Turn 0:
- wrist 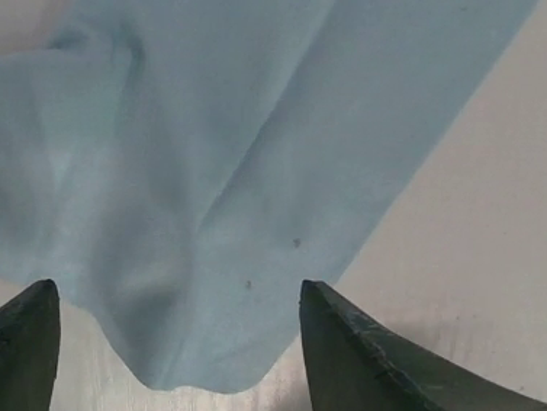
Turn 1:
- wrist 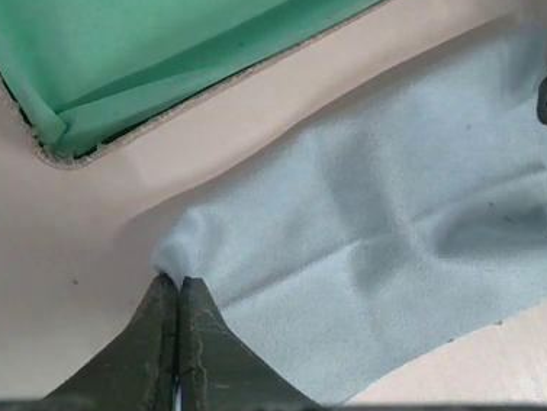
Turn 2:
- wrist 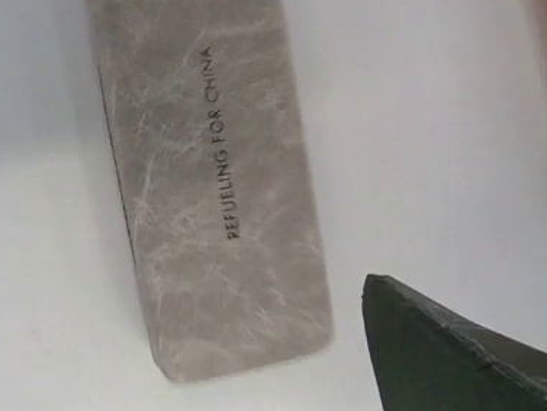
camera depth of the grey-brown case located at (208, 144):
21.3 centimeters
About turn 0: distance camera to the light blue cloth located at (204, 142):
14.9 centimeters
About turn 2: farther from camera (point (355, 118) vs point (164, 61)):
point (355, 118)
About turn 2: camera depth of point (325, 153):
26.1 centimeters
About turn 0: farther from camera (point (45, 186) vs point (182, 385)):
point (182, 385)
